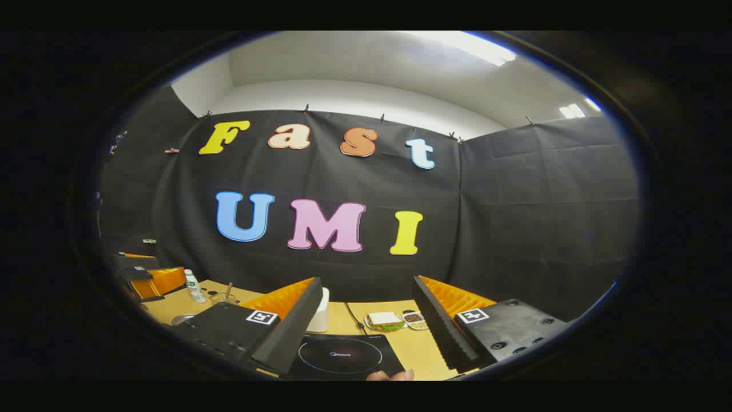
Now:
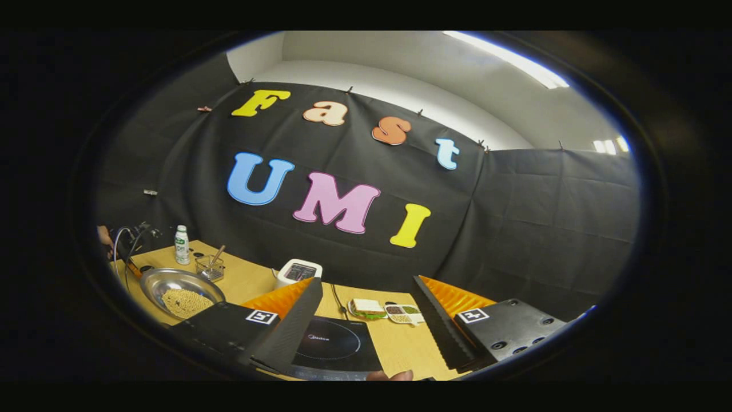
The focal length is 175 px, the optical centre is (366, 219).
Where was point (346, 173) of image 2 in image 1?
[327, 194]
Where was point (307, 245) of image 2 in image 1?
[310, 271]
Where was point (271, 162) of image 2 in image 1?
[251, 197]
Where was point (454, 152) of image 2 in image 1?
[428, 150]
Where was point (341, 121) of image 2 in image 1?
[306, 143]
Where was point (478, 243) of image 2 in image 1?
[479, 232]
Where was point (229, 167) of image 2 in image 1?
[214, 208]
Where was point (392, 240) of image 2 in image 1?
[392, 251]
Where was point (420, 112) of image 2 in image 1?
[382, 117]
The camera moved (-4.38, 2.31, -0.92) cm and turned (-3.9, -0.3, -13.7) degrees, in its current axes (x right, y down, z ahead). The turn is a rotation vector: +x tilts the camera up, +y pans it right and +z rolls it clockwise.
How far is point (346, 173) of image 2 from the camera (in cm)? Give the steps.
In image 1: (327, 194)
Lens distortion: too large to triangulate
Depth by eye ~ 80.4 cm
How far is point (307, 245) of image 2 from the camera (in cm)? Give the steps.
In image 1: (310, 271)
Lens distortion: too large to triangulate
Depth by eye ~ 79.7 cm
